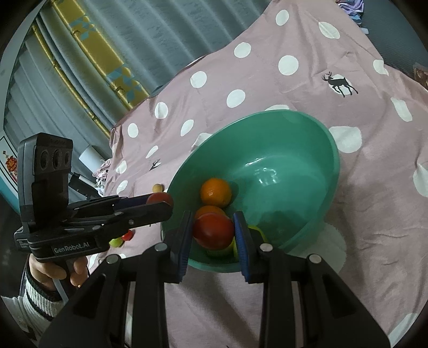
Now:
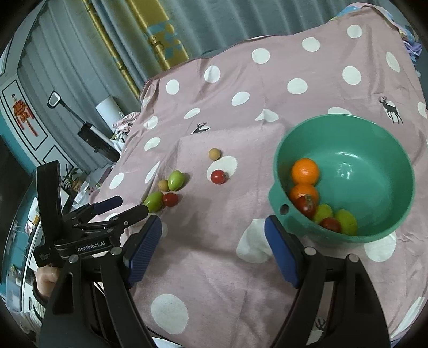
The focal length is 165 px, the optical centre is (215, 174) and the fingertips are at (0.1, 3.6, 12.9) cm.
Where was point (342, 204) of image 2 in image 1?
[265, 215]
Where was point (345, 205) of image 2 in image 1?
[267, 216]
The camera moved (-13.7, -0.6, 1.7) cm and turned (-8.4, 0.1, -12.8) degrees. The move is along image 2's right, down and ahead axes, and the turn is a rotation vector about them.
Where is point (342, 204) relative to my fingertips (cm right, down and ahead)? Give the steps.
In image 1: (265, 215)
Lens distortion: too large to triangulate
Depth by eye: about 18.4 cm
Right of the camera: about 18.7 cm
Down from the camera: about 4.4 cm
From the fingertips = (right, down, depth) - fingertips = (18.7, 4.4, 18.4) - (0.1, 3.6, 12.9) = (18.6, 0.8, 5.5) cm
Between the fingers? no
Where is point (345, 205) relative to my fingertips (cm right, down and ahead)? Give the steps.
In image 1: (267, 216)
Lens distortion: too large to triangulate
Depth by eye: about 18.0 cm
Right of the camera: about 18.9 cm
Down from the camera: about 4.6 cm
From the fingertips = (right, down, depth) - fingertips = (18.9, 4.6, 18.0) - (0.1, 3.6, 12.9) = (18.8, 1.0, 5.1) cm
Between the fingers? no
